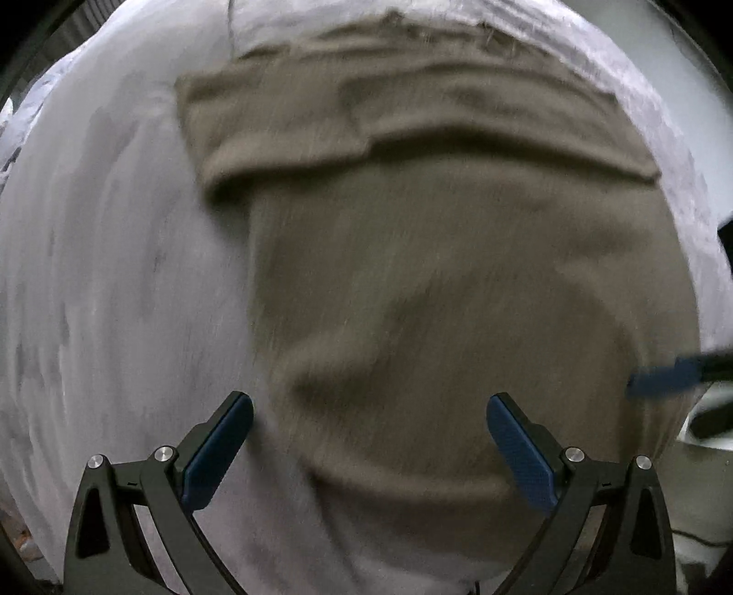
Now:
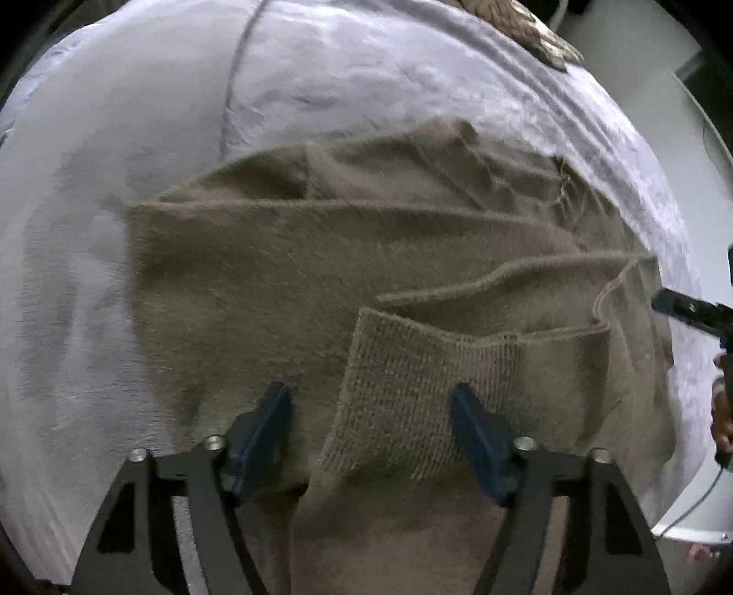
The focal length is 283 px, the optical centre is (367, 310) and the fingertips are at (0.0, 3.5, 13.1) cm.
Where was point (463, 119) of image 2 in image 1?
[392, 8]
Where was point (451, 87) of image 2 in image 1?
out of view
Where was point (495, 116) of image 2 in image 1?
[422, 7]
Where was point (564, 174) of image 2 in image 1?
[491, 32]
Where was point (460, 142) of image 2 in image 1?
[388, 18]
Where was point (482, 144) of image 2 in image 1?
[409, 20]
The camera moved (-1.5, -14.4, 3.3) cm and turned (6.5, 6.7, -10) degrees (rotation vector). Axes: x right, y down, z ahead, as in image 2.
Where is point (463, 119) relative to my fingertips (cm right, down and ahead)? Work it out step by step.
Same point in image 1: (392, 8)
Lens distortion: too large to triangulate
Depth by eye ≈ 16.7 cm
Right of the camera ≈ 7.2 cm
Down from the camera ≈ -14.4 cm
From the fingertips = (right, down, depth) − fingertips = (7.2, -14.4, 16.7) − (0.0, 3.5, 13.1) = (7.2, -17.9, 3.6) cm
If I closed now, would that point be between the fingertips? no
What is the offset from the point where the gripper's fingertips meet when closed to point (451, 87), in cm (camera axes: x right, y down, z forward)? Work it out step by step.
Same point in image 1: out of view, so can't triangulate
Depth by eye ≈ 18.9 cm
Right of the camera ≈ 7.7 cm
Down from the camera ≈ -20.4 cm
From the fingertips = (right, down, depth) − fingertips = (7.7, -20.4, 18.9) − (0.0, 3.5, 13.1) = (7.7, -23.9, 5.8) cm
If I closed now, would that point be between the fingertips? no
